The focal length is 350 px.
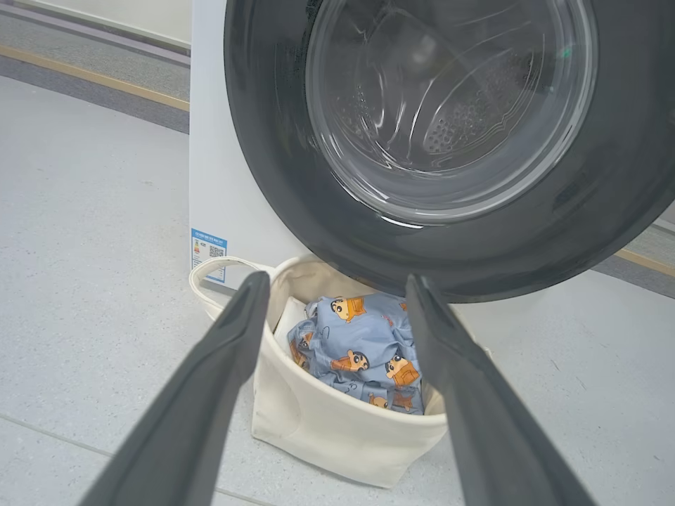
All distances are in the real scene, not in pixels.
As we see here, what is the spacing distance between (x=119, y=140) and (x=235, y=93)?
3.000 feet

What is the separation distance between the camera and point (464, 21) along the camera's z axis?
373 mm

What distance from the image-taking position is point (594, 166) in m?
0.39

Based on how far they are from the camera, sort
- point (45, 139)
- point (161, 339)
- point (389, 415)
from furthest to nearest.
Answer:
1. point (45, 139)
2. point (161, 339)
3. point (389, 415)

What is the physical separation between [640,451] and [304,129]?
88.1cm

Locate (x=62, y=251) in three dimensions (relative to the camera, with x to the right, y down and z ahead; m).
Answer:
(-0.565, -0.002, 0.716)

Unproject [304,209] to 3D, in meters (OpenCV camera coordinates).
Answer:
(-0.045, -0.062, 0.492)

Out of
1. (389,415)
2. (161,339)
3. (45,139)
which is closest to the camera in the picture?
(389,415)

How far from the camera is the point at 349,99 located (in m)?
0.45

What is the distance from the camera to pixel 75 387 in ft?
1.72

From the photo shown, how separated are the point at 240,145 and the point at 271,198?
0.08m

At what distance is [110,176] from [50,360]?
1.912 feet

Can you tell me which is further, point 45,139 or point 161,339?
point 45,139

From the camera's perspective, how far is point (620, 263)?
3.855ft

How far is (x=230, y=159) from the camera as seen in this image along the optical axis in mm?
517

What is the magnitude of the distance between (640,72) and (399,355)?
416mm

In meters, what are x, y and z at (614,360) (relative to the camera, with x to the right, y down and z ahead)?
(0.695, 0.272, 0.830)

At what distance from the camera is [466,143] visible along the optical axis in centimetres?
45.2

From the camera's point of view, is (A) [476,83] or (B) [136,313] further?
(B) [136,313]

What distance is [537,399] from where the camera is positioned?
0.69 m

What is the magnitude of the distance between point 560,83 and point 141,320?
0.73 metres

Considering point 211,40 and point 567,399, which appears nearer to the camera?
point 211,40

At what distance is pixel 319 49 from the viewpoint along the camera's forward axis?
1.341 ft
